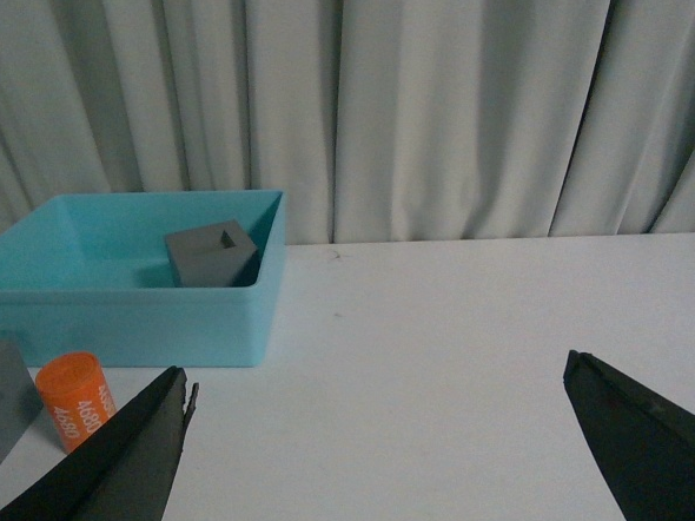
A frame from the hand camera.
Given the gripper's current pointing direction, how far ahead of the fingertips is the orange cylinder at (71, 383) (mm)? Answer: About 188 mm.
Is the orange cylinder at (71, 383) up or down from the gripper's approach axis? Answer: Down.
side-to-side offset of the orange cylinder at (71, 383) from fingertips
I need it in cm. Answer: 19.9 cm left.
